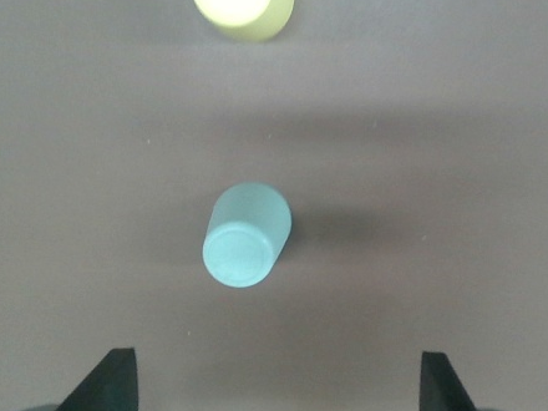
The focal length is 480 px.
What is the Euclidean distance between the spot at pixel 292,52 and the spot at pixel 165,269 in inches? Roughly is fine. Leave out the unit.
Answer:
9
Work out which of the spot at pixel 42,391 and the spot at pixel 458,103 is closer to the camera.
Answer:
spot at pixel 458,103
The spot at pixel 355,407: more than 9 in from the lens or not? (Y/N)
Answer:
Y
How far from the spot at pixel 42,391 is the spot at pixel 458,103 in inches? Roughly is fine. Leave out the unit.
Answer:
20
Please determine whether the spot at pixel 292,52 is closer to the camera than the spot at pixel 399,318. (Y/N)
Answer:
Y
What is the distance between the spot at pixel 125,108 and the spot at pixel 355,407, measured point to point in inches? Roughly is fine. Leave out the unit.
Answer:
15
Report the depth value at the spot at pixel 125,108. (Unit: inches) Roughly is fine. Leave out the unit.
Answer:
17
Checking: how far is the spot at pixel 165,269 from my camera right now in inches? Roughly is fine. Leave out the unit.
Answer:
19
